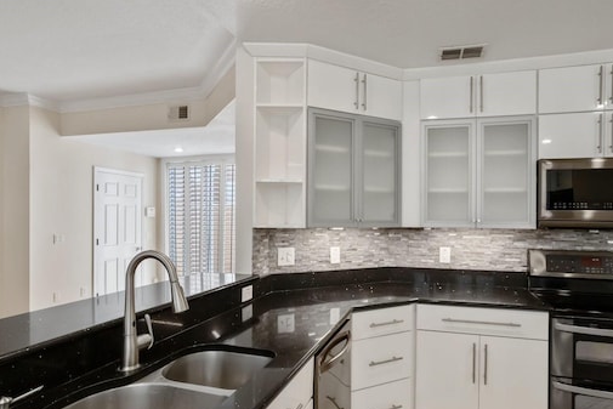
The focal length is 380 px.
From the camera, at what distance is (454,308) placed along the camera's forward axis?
234 centimetres

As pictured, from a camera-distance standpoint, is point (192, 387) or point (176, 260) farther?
point (176, 260)

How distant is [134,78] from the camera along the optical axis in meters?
3.83

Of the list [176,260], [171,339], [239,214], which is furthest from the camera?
[176,260]

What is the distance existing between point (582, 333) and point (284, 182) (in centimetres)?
198

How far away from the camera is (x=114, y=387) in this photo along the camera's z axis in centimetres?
118

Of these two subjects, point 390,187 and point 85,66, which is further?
point 85,66

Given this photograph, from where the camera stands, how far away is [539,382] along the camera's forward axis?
7.04 feet

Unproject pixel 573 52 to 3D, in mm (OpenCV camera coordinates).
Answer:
(1762, -998, 2460)

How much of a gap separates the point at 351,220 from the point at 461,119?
3.61ft

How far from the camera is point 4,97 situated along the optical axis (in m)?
4.41

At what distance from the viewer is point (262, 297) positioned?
8.23 ft

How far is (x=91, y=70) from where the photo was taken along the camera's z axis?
3659mm

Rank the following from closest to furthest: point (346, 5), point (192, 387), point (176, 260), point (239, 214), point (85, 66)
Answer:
point (192, 387) → point (346, 5) → point (239, 214) → point (85, 66) → point (176, 260)

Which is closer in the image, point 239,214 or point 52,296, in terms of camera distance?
point 239,214

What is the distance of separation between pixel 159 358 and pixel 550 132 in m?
2.68

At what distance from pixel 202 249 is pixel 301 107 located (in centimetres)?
398

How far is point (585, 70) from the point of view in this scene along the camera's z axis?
2470 mm

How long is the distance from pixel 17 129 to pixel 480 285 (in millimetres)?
4954

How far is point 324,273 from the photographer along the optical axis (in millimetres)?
2844

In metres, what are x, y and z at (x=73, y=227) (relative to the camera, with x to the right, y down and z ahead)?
(-2.82, 0.29, 4.83)

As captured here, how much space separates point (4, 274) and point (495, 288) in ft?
16.5

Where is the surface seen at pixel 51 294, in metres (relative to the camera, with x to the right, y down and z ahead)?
(-2.93, 1.04, 4.56)
